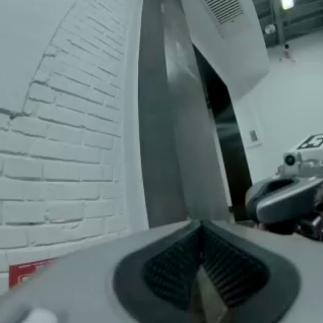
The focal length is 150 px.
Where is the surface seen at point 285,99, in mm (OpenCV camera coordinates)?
(2876, -1450, 2667)

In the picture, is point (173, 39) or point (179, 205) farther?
point (173, 39)

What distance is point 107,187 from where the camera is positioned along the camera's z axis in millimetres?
614

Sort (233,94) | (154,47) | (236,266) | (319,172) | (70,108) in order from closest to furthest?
(236,266)
(319,172)
(70,108)
(154,47)
(233,94)

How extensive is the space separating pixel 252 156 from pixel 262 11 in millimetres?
3631

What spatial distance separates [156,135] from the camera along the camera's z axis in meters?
0.632

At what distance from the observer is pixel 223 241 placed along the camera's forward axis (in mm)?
83

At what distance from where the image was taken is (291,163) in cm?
17.4

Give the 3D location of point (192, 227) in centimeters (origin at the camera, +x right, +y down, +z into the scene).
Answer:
(2.1, 4.7, 10.3)

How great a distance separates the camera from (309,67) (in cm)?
228.1

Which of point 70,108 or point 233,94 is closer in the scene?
point 70,108

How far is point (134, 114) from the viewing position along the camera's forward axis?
2.403 feet

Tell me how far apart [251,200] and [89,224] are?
55.4cm

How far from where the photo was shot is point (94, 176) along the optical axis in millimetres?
580

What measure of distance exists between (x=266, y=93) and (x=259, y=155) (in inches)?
63.37

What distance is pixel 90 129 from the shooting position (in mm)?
599

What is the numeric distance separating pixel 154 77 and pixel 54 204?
667 mm

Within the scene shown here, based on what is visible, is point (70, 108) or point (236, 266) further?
point (70, 108)

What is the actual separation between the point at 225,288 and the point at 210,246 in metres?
0.030

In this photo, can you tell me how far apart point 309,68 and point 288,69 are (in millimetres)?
581

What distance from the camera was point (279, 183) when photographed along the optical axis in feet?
0.573

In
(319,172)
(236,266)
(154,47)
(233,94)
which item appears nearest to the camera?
(236,266)

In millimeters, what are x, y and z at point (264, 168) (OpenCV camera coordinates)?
(2249, 186, 2900)
